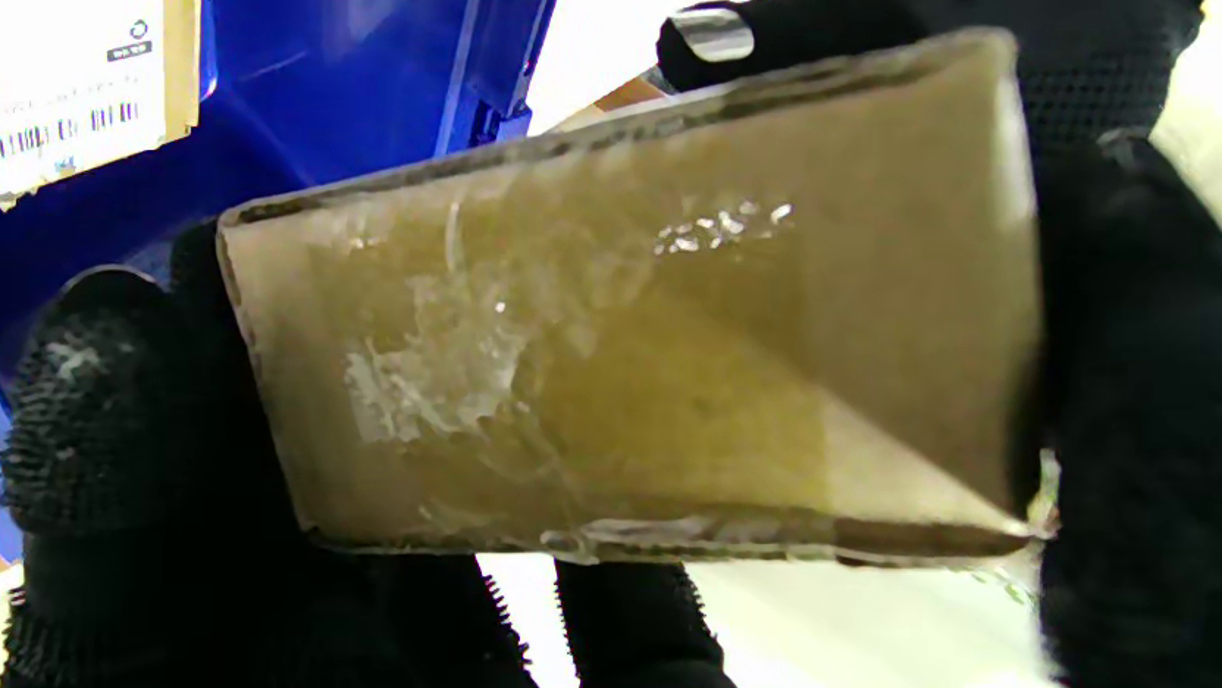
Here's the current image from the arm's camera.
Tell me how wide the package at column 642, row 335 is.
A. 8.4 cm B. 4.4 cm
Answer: B. 4.4 cm
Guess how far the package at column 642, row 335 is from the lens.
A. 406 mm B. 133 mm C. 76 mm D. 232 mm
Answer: C. 76 mm
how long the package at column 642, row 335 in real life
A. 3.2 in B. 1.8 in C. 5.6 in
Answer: A. 3.2 in
